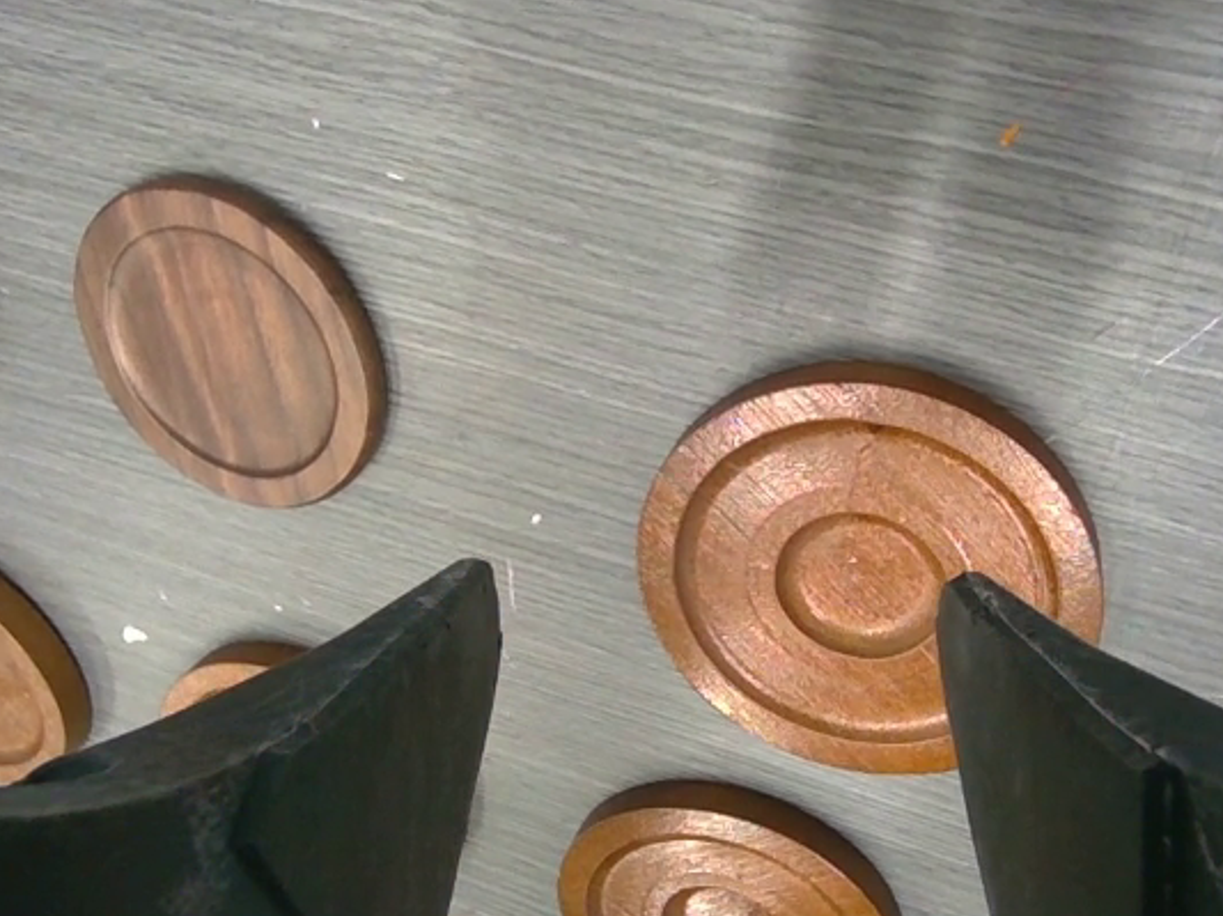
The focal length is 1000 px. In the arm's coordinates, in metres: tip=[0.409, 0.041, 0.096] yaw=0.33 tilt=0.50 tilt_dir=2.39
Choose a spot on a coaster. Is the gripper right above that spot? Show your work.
Coaster: at (859, 483)
Spot straight below the gripper: (807, 408)
Gap right in the image ≈ 0.012 m
Gap up in the image ≈ -0.018 m
Image right, in the arm's axes = (cos(yaw), sin(yaw)) = (cos(0.33), sin(0.33)) = (0.946, 0.324)
Image up, in the arm's axes = (-sin(yaw), cos(yaw)) = (-0.324, 0.946)
Move = gap right · image right + gap up · image up = 0.012 · (0.946, 0.324) + (-0.018) · (-0.324, 0.946) = (0.017, -0.013) m
New position = tip + move = (0.409, 0.041) + (0.017, -0.013) = (0.426, 0.028) m
Length of the move = √(0.017² + (-0.013)²) = 0.021 m
Lined up (within 0.02 m)? 0.021 ≥ 0.02, so no
